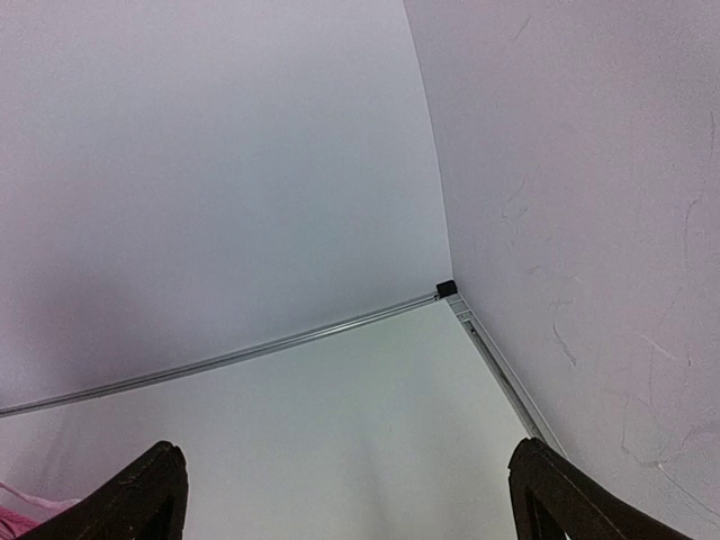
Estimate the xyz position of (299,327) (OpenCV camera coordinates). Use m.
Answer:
(-0.085, 0.094, 0.629)

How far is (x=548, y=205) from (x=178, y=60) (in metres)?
0.45

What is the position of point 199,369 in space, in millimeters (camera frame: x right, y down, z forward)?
(-254, 165, 600)

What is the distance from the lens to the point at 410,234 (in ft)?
1.89

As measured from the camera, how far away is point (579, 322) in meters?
0.28

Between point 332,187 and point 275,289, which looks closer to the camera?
point 332,187

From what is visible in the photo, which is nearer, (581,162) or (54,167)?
(581,162)

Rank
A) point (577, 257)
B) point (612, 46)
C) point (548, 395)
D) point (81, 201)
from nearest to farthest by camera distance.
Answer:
point (612, 46), point (577, 257), point (548, 395), point (81, 201)

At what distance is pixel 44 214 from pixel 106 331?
0.740ft

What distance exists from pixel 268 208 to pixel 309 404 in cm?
26.8

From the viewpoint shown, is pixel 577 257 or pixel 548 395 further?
pixel 548 395

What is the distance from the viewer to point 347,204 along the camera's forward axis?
0.54 metres

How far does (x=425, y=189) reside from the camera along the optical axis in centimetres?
54.5

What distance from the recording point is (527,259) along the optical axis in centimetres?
34.9

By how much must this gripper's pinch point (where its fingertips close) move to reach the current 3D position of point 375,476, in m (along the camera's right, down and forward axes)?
(0.022, 0.164, 0.273)

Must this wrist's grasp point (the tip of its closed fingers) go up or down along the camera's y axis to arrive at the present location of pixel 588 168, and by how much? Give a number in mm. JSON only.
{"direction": "up", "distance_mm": 119}

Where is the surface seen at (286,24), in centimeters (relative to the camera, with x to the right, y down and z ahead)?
(-8.1, -30.3, 40.7)

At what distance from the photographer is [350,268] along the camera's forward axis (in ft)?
1.93

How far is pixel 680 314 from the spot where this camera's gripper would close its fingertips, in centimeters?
19.7

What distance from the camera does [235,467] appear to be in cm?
41.3

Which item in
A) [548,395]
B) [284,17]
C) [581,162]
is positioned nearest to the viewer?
[581,162]

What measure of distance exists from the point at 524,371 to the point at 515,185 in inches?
8.70

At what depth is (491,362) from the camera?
0.46m

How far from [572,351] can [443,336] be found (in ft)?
0.76

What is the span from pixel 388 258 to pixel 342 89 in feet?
0.85

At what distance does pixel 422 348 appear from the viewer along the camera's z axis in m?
0.51

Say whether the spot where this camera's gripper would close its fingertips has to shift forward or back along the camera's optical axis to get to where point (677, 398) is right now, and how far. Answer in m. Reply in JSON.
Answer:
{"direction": "forward", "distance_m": 0.076}
